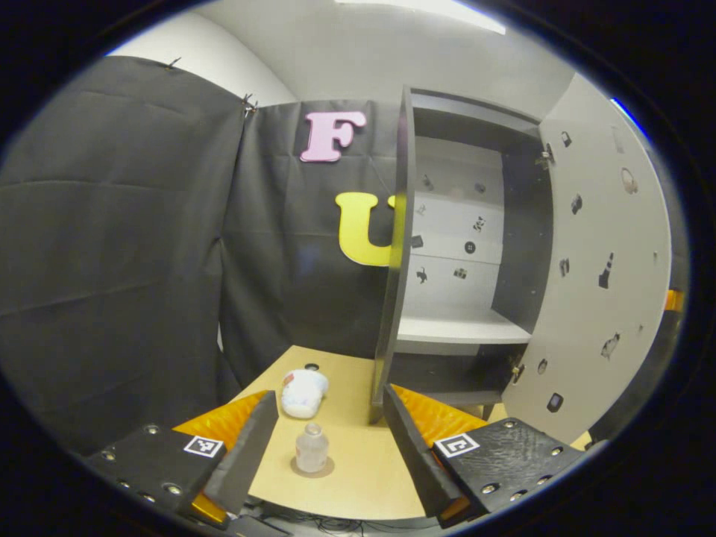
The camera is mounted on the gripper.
Measured from the camera, the spot at pixel <189, 262> is 80.8 centimeters away.
Seen from the camera, the spot at pixel <218, 324> lies further off than the spot at pixel <140, 274> by about 39.9 centimeters.
From where the picture was taken, the spot at pixel <168, 130> is about 56.5 centimeters away.
